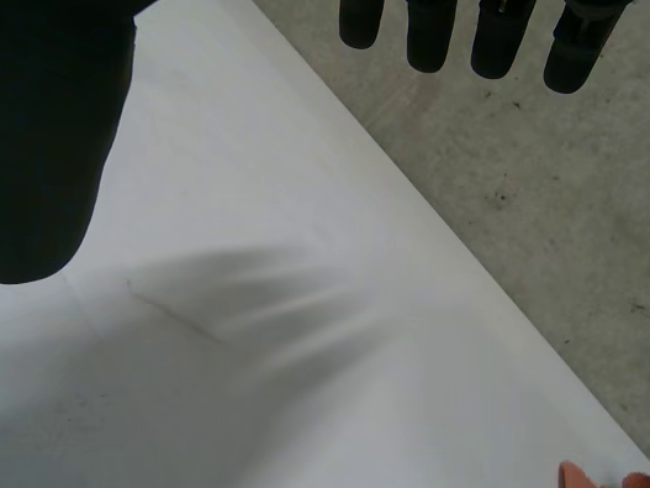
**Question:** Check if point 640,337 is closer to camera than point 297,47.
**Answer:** Yep

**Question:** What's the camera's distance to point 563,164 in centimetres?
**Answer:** 58.2

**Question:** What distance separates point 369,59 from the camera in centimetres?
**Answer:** 70.2

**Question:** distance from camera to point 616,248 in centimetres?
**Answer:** 55.9

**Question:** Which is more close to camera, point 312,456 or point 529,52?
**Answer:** point 312,456

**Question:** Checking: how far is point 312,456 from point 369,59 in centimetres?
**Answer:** 61.9

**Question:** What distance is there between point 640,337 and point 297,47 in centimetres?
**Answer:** 62.2

